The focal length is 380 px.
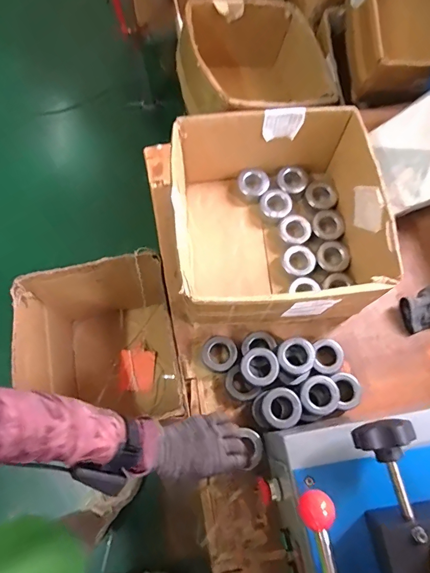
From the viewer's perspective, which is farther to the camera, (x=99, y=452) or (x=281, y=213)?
(x=281, y=213)

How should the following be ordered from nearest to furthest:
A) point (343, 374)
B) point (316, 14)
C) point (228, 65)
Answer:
point (343, 374), point (316, 14), point (228, 65)

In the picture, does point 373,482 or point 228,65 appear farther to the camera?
point 228,65

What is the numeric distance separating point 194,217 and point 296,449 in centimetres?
47.3

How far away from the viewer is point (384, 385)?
665 millimetres

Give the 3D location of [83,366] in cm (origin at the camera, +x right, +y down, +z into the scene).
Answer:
(-34.4, 21.0, 100.2)

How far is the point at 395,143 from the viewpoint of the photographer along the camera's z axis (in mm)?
726

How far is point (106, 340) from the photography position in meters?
1.01

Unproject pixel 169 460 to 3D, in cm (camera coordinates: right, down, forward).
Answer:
(-6.0, 22.8, 50.2)

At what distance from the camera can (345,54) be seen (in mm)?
882

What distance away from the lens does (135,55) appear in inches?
58.82

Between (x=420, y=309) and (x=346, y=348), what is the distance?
14.9cm

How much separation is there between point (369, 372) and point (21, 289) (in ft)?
2.18

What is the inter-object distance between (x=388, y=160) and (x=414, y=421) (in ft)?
1.59

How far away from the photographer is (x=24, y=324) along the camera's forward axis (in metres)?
0.74

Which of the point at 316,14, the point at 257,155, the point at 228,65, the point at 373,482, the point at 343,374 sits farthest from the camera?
the point at 228,65

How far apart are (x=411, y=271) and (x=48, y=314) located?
2.553 feet

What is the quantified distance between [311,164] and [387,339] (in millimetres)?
366

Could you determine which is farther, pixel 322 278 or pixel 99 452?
pixel 322 278

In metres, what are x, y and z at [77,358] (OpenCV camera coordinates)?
(-0.360, 0.189, 1.003)

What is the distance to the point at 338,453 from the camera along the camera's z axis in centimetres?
46.6

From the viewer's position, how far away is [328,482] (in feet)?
1.49

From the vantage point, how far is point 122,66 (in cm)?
158.9
